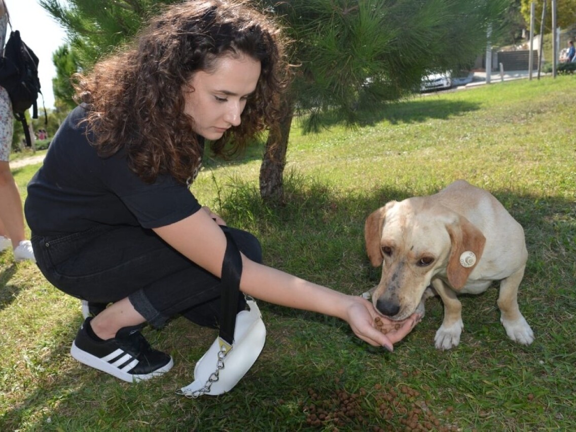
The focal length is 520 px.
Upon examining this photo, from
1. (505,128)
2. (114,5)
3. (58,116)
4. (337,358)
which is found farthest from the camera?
(58,116)

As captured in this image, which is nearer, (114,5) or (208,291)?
(208,291)

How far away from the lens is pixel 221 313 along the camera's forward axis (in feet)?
6.65

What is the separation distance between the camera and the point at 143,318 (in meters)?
2.46

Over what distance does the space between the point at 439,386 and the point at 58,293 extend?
2.58 metres

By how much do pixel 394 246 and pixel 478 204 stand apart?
602 millimetres

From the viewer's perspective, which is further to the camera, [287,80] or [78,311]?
[78,311]

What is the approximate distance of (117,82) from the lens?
6.94 ft

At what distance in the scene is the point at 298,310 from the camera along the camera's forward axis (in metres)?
2.98

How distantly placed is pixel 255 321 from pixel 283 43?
1.66 metres

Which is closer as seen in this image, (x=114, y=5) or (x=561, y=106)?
(x=114, y=5)

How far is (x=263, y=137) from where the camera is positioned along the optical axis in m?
4.19

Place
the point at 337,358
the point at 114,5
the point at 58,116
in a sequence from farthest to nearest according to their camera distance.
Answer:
1. the point at 58,116
2. the point at 114,5
3. the point at 337,358

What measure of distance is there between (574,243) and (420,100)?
44.0 feet

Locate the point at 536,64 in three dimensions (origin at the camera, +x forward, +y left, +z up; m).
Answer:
(30.41, -14.27, 8.71)

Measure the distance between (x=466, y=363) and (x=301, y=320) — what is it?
2.89 ft

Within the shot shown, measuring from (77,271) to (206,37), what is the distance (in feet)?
3.95

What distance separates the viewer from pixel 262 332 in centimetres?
229

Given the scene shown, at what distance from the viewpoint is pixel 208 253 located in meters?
2.02

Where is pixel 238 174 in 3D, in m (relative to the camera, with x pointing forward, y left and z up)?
(7.19, 0.68, 0.57)

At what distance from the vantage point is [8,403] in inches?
97.5

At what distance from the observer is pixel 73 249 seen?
2399mm

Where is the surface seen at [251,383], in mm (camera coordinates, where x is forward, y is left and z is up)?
(2363, 166, -753)
